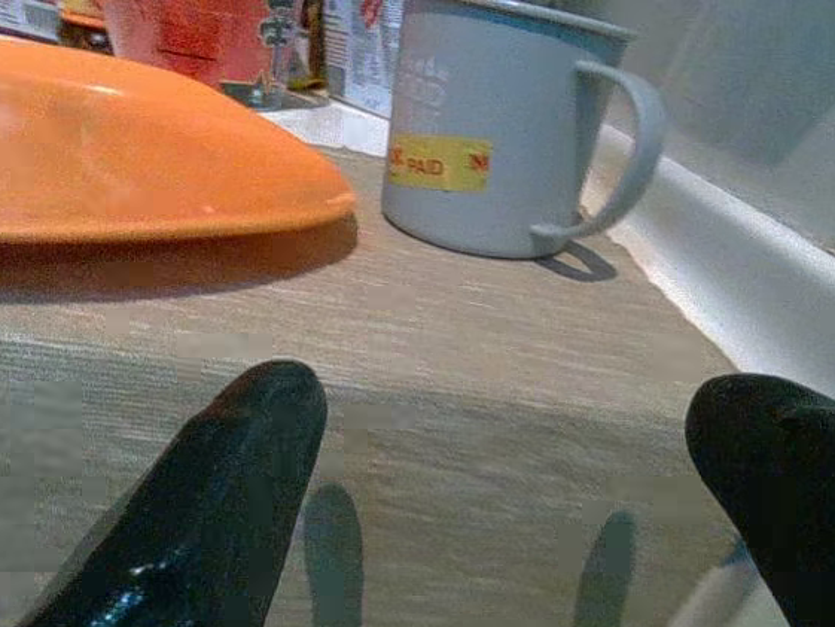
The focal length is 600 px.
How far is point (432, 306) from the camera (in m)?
0.164
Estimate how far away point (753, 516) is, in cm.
8.6
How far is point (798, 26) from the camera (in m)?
0.181
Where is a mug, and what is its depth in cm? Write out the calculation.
Location: (503, 82)
Endpoints: (392, 116), (661, 145)
Apparent span = sqrt((661 - 392)**2 + (145 - 116)**2) = 271 px
Physical span ~ 8.7 cm
Distance = focal length * physical span / apparent span = 600 * 8.7 / 271 = 19.3 cm
